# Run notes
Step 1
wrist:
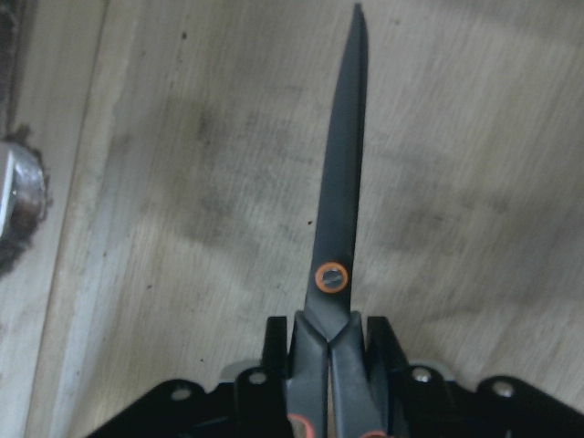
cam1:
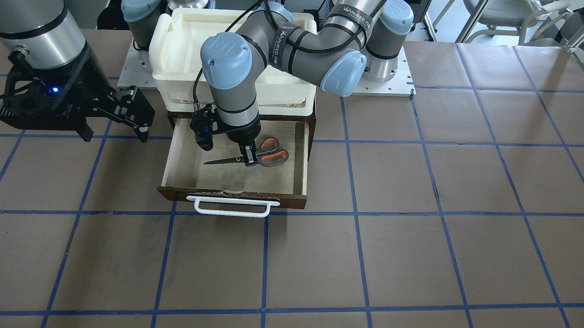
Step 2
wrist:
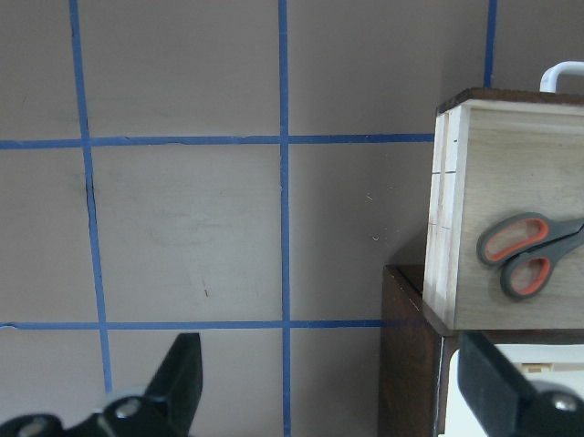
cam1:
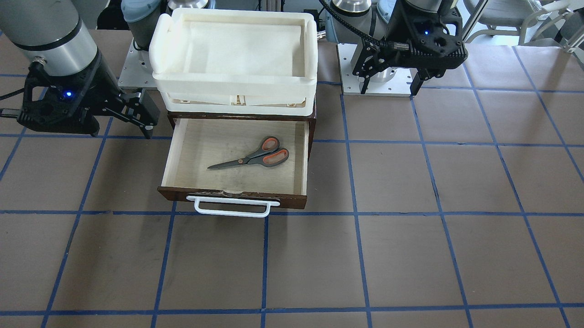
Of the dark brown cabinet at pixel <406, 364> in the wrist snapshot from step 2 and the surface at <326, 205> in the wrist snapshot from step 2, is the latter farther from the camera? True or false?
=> True
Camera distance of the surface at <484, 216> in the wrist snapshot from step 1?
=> Around 0.156 m.
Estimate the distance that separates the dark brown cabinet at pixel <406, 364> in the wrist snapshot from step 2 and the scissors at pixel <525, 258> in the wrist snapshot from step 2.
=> I get 0.158 m.
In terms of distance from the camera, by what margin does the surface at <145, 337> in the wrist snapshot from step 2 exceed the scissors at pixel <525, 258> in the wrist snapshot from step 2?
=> Around 0.144 m, I think.
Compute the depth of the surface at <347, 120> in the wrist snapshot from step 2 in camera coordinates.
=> About 0.512 m.
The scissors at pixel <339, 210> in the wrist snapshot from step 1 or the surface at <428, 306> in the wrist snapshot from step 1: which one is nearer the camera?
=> The scissors at pixel <339, 210> in the wrist snapshot from step 1 is closer to the camera.
